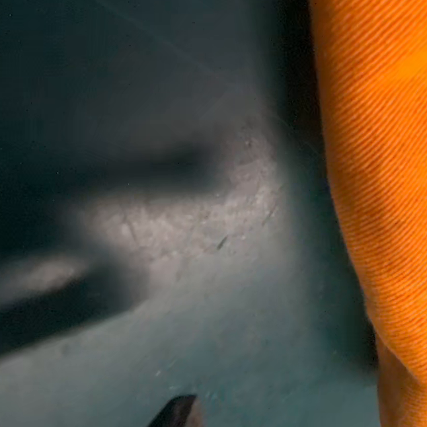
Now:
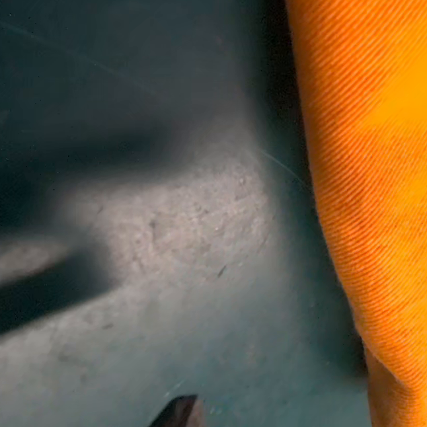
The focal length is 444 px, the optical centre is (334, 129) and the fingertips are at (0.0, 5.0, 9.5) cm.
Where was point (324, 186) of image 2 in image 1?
[338, 150]
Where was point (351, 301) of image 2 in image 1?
[363, 282]
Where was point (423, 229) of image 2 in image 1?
out of view
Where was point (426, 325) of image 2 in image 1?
out of view
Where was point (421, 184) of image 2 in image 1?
out of view
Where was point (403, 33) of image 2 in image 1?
out of view
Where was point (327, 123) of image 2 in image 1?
[344, 76]
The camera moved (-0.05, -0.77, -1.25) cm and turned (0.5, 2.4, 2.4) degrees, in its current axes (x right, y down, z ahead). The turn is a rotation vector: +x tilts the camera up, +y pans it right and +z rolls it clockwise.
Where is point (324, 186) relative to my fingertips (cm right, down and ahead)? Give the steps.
Match in image 1: (338, 150)
Lens distortion: small, but non-square pixels can throw off triangulation
Estimated depth ≈ 11.0 cm
Right of the camera = (x - centre x) · depth / focal length = (324 - 334) · 11.0 / 444 = -0.2 cm
Down from the camera = (y - centre y) · depth / focal length = (186 - 129) · 11.0 / 444 = 1.4 cm
From the fingertips = (right, down, depth) - fingertips = (-0.2, 1.4, 11.0) - (0.0, 5.0, 9.5) = (-0.2, -3.6, 1.5) cm
Would closing now pinch that exact spot? no
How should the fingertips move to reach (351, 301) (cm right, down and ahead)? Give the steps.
Match in image 1: (363, 282)
Lens distortion: small, but non-square pixels can throw off triangulation
Estimated depth ≈ 12.5 cm
Right of the camera ≈ 0.5 cm
Down from the camera ≈ 4.5 cm
From the fingertips = (right, down, depth) - fingertips = (0.5, 4.5, 12.5) - (0.0, 5.0, 9.5) = (0.5, -0.5, 3.0) cm
Would closing now pinch that exact spot? no
